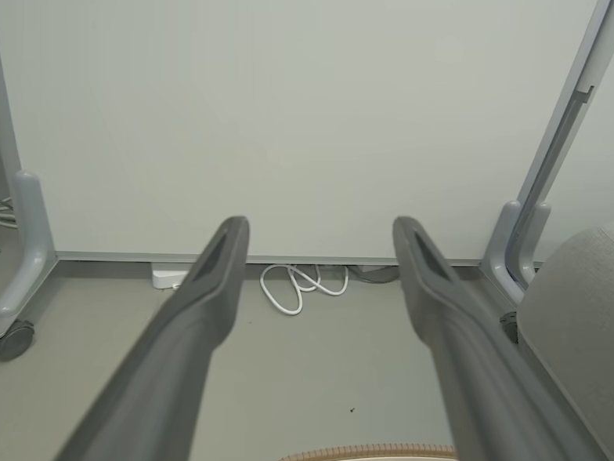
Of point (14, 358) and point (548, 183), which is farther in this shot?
point (548, 183)

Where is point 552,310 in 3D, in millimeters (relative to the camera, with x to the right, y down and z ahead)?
(386, 127, 581)

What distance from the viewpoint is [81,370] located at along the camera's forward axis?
64.4 centimetres

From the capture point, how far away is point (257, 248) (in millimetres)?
804

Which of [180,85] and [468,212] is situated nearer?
[180,85]

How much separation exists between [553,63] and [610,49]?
118 millimetres

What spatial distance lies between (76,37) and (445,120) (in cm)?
62.4

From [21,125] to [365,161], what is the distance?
1.909 ft

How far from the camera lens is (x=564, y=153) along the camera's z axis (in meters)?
0.76

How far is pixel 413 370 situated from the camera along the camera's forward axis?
2.324ft

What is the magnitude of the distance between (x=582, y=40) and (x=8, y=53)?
3.147 ft

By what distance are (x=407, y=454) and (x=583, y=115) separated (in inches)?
27.95

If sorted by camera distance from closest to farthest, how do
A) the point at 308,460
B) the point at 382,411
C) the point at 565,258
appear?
the point at 308,460, the point at 565,258, the point at 382,411

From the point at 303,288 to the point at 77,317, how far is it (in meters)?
0.43

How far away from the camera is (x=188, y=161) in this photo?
687 millimetres

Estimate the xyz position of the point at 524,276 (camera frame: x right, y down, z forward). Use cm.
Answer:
(51.4, 10.9, 87.7)

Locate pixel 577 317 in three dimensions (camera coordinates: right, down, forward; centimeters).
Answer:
(39.2, 12.6, 53.1)

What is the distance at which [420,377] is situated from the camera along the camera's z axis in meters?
0.70

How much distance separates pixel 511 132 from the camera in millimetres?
720

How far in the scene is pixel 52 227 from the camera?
0.73m

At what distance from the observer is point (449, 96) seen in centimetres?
66.7

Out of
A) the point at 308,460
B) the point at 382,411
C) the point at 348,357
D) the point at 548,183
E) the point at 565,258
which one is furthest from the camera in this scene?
the point at 548,183

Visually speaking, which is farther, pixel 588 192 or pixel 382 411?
pixel 588 192
